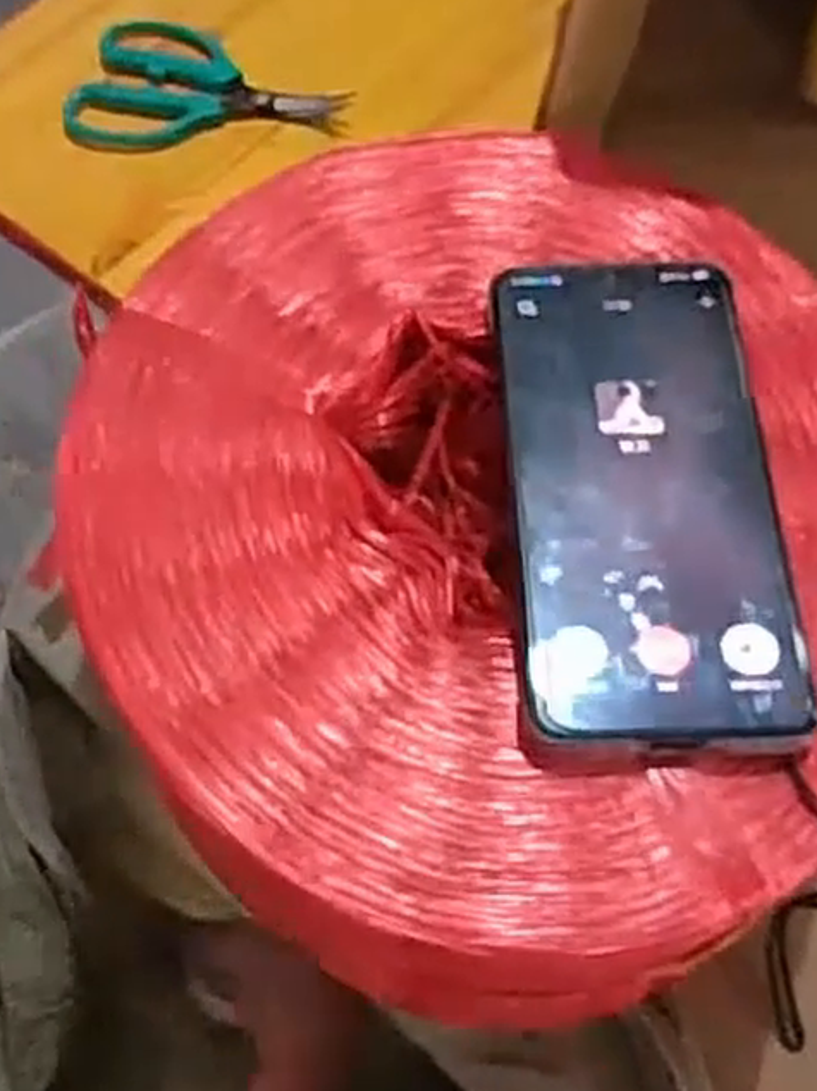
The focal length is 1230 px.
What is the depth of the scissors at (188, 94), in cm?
68.1
